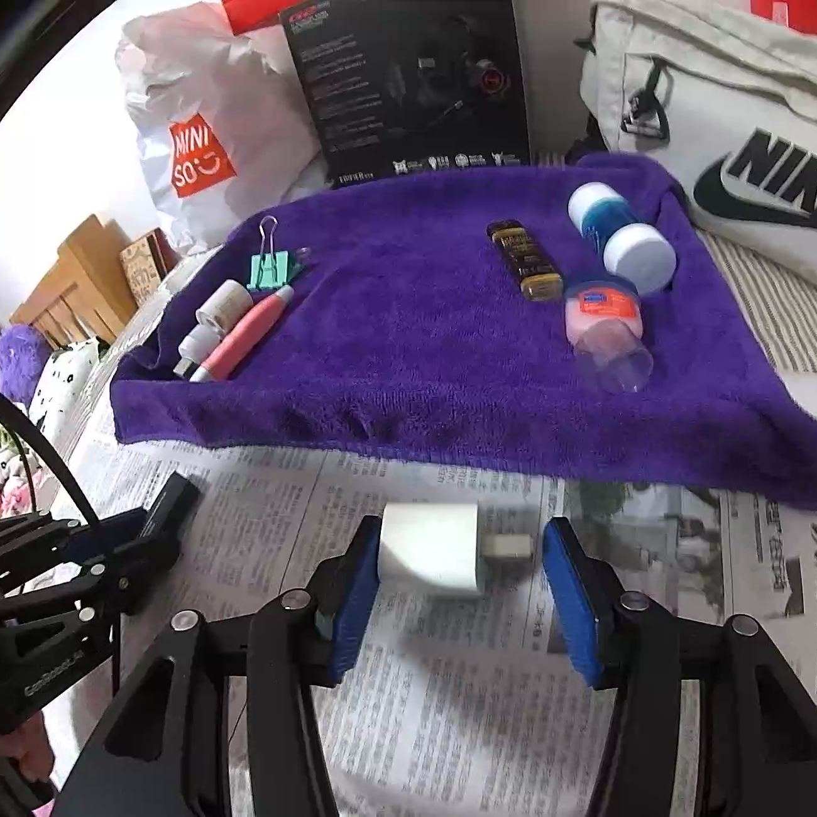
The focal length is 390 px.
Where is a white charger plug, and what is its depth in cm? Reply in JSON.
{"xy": [436, 553], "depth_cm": 10.2}
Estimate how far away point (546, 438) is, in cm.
11.9
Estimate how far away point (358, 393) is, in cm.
12.3
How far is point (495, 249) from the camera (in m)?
0.216
